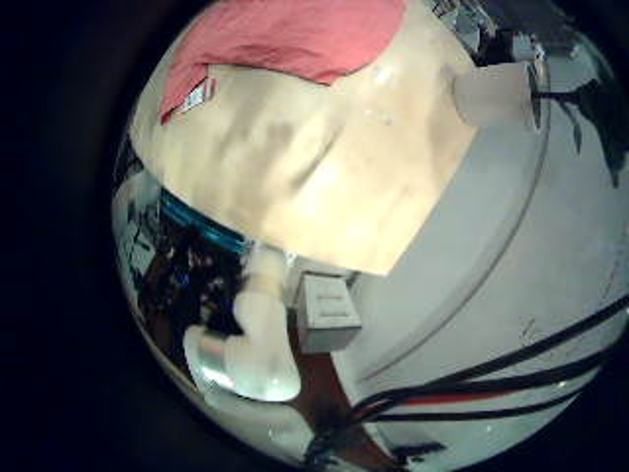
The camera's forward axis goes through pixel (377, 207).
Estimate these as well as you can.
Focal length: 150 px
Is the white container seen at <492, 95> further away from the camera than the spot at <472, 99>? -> no
